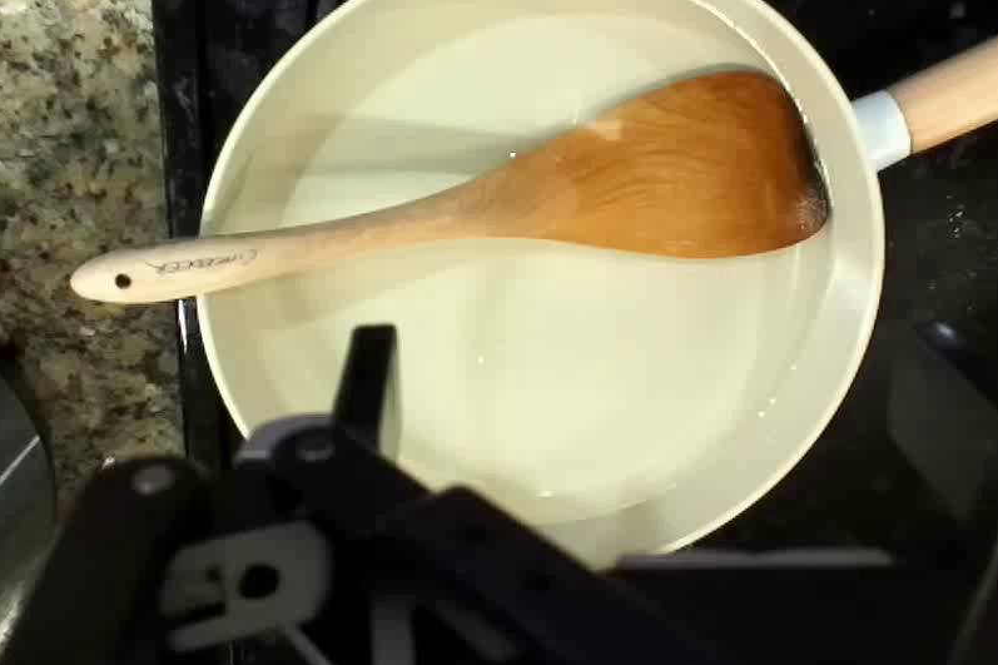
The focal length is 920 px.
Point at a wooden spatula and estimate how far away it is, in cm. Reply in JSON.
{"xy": [684, 177], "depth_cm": 40.3}
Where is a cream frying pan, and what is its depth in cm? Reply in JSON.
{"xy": [622, 380], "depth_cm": 45.2}
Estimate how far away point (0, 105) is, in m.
0.461
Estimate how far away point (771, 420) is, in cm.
43.7
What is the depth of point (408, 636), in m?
0.097
